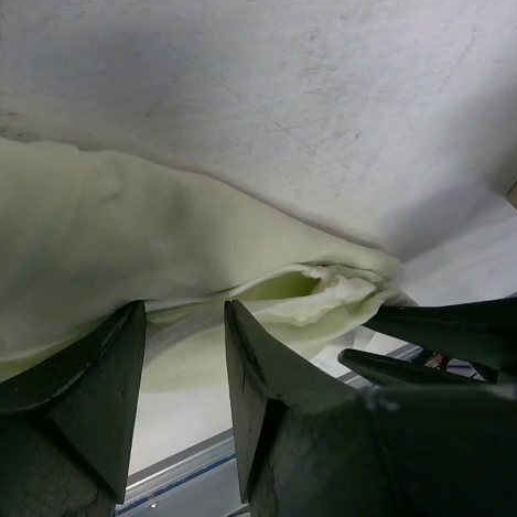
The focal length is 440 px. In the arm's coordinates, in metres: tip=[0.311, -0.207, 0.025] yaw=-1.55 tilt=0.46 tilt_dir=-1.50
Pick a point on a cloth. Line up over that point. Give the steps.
Cloth: at (38, 236)
Spot straight below the gripper: (185, 306)
Offset right in the image ≈ -0.035 m
Offset up in the image ≈ 0.055 m
Image right, in the arm's axes = (cos(yaw), sin(yaw)) = (cos(-1.55), sin(-1.55)) = (0.021, -1.000)
Image up, in the arm's axes = (-sin(yaw), cos(yaw)) = (1.000, 0.021)
Move = offset right × image right + offset up × image up = -0.035 × (0.021, -1.000) + 0.055 × (1.000, 0.021) = (0.054, 0.036) m
Goal = tip + move = (0.311, -0.207) + (0.054, 0.036) = (0.365, -0.171) m
Length of the move = √(0.054² + 0.036²) = 0.065 m
Lined up to begin with (within 0.02 m)? 0.065 ≥ 0.02, so no
